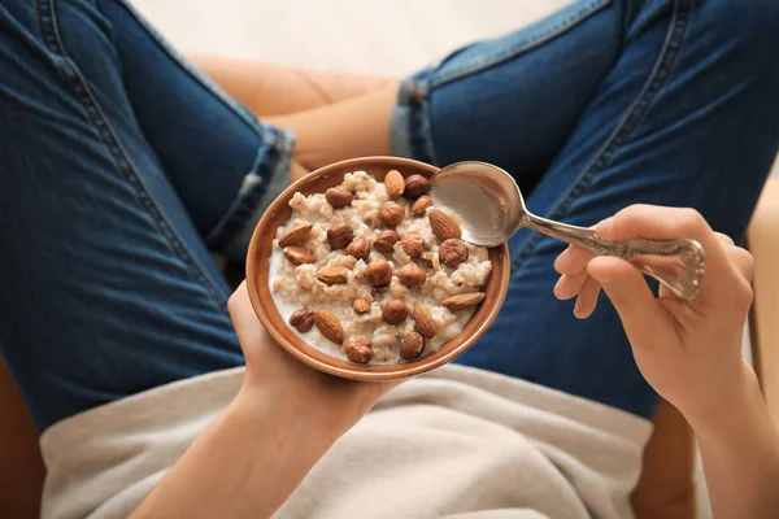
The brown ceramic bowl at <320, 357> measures 13.9 cm across.
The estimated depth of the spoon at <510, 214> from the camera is 58.5 cm.
